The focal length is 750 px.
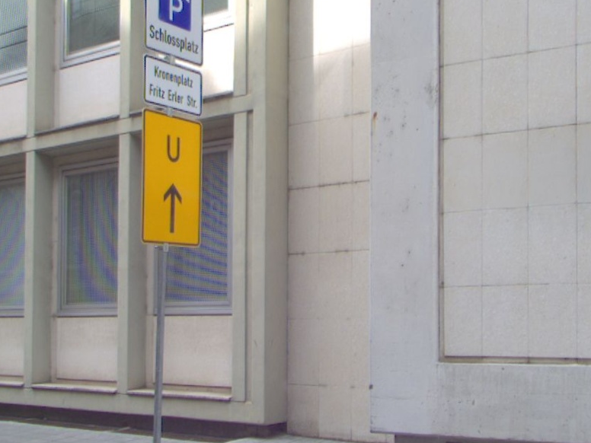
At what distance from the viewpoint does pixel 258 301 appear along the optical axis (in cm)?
911

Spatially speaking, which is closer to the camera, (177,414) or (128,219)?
(177,414)

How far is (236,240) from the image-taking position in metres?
9.37

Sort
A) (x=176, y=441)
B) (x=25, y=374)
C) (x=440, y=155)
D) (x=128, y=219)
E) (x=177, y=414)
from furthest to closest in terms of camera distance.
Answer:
(x=25, y=374)
(x=128, y=219)
(x=177, y=414)
(x=176, y=441)
(x=440, y=155)

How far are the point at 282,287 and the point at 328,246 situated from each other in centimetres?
76

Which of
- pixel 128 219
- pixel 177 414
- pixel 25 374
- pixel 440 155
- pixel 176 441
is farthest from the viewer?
pixel 25 374

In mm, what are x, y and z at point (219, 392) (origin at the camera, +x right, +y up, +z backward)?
(-999, -2158, -9632)

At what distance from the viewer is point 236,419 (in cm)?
908

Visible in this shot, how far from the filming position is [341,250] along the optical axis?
363 inches

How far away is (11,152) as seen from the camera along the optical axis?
38.6 ft

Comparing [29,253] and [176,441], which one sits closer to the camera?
[176,441]

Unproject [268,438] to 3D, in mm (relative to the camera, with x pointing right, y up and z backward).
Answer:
(-332, -2583, -9035)

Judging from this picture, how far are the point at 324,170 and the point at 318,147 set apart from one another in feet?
0.98

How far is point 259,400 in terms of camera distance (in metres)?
8.94

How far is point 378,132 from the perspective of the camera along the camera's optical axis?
5638 mm

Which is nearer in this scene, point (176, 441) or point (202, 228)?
point (202, 228)

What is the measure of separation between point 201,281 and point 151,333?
109cm

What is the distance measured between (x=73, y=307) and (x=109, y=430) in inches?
86.2

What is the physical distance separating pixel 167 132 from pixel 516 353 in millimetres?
2817

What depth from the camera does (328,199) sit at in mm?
9390

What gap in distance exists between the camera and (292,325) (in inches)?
372

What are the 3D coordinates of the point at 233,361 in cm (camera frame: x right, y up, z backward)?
(-81, -175, -958)

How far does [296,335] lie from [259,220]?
1.47 meters
